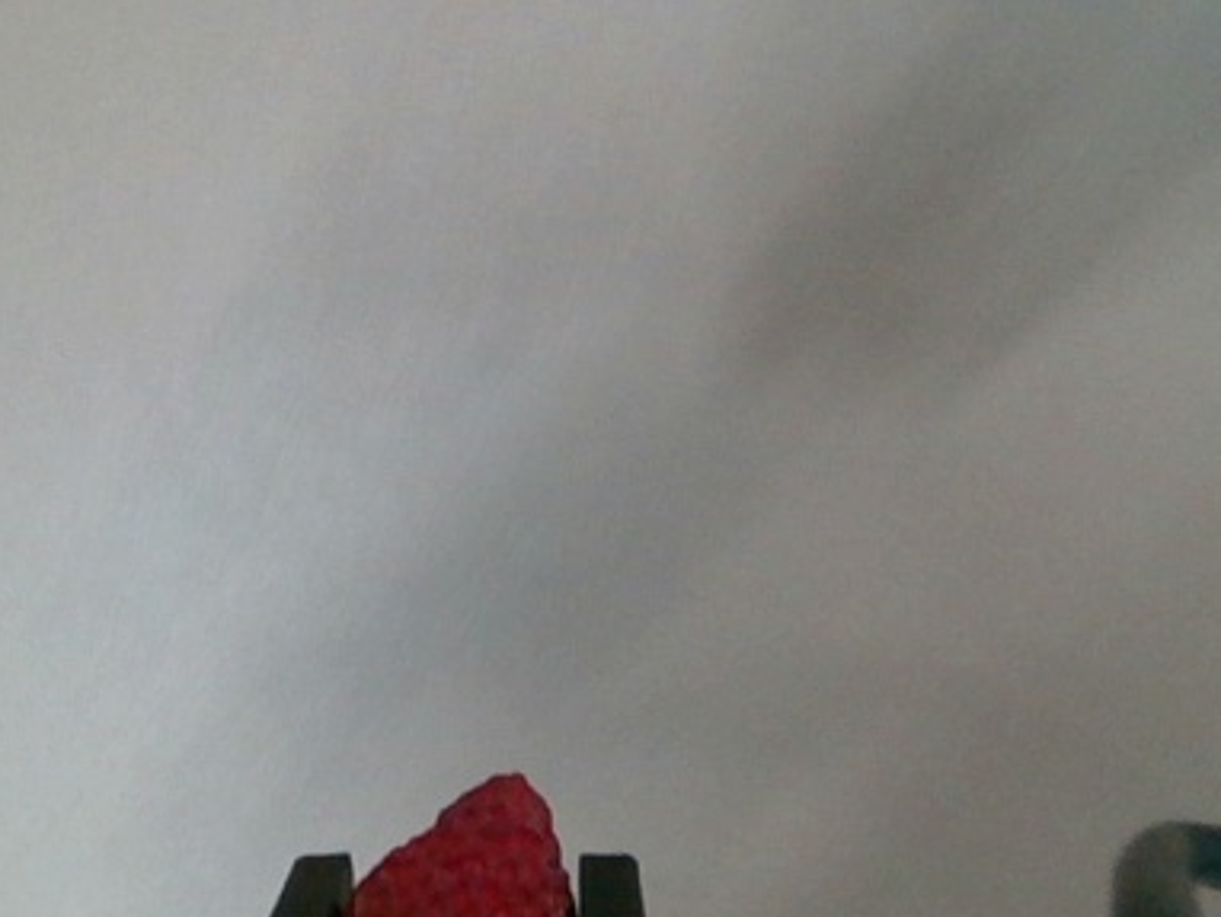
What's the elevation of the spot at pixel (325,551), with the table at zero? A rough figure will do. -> Around 0 mm.
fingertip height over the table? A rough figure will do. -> Around 105 mm.
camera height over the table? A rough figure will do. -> Around 227 mm.
